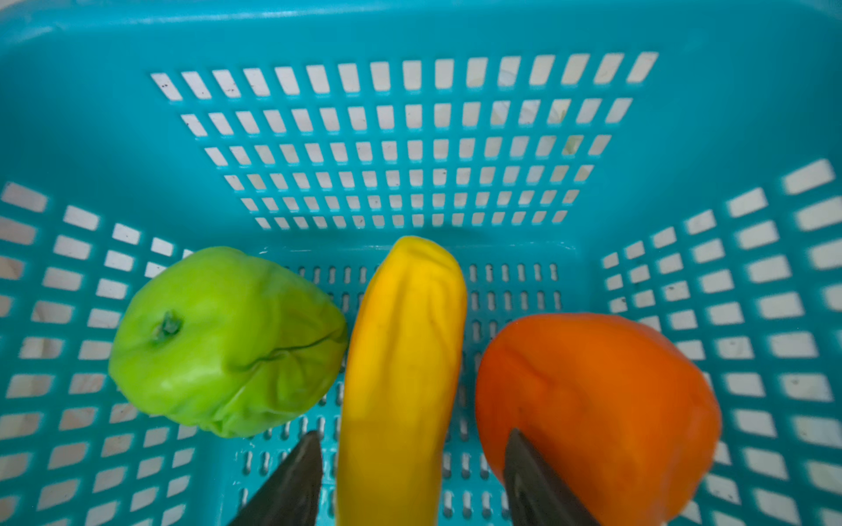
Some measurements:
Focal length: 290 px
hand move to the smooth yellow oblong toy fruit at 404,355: left: 0.1 inches; up: 0.6 inches; forward: 1.0 inches
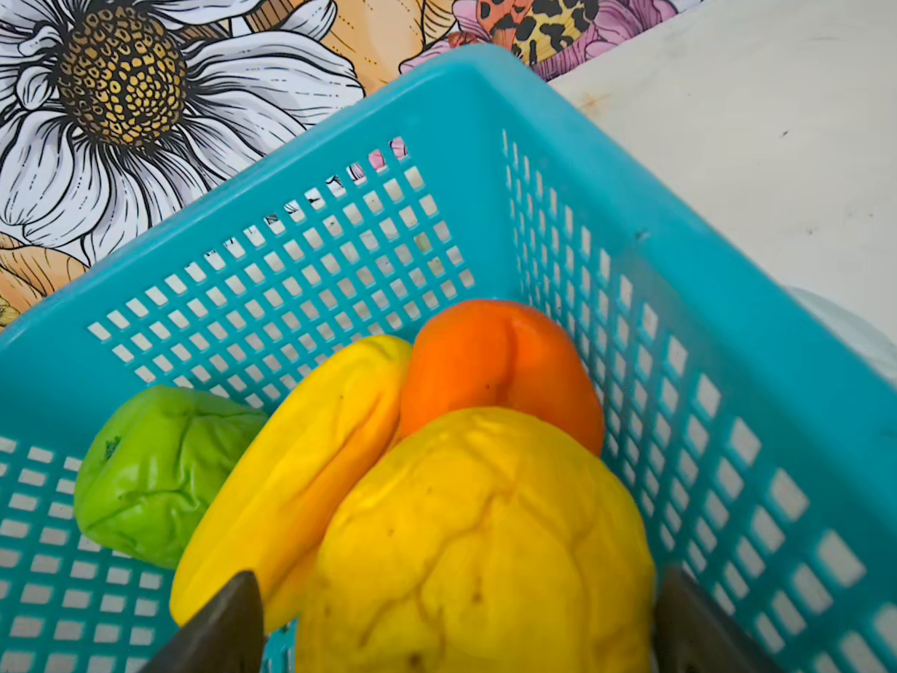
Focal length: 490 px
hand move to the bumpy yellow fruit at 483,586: right: 0.2 inches; up: 0.7 inches; back: 0.4 inches
